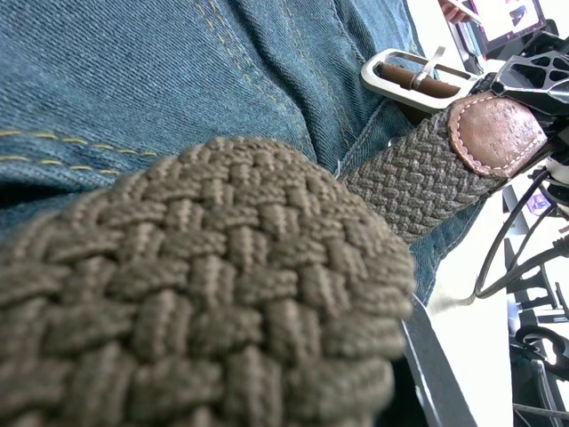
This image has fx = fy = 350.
**Question:** Find the depth of the point at 293,386.
**Answer:** Close to 4.3 cm.

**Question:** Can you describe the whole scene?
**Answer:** A woven strap with brown leather trim runs across a piece of blue denim, very close to the camera. The denim rests on a white surface, and a black mechanical part is near the strap's leather end. Cables, a screen and other equipment can be seen blurred in the background.

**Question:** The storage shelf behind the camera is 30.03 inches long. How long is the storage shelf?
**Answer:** 30.03 inches

**Question:** The point at 340,112: more than 12 cm from the lens or not? Answer yes or no.
**Answer:** yes

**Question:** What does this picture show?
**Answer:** It shows a braided belt with a metal buckle lying on blue denim on a white surface, with a blurry workspace in the background.

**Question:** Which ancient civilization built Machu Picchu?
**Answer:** The Inca

**Question:** Which is nearer in depth, the buckle near 417,75 or the point at 456,278?
**Answer:** the buckle near 417,75

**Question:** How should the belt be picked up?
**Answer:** Grip the woven strap firmly and lift it slowly so the loose ends don't snag on the denim.

**Question:** The point at 428,145: how much farther than the point at 306,230?
**Answer:** By about 6.3 cm.

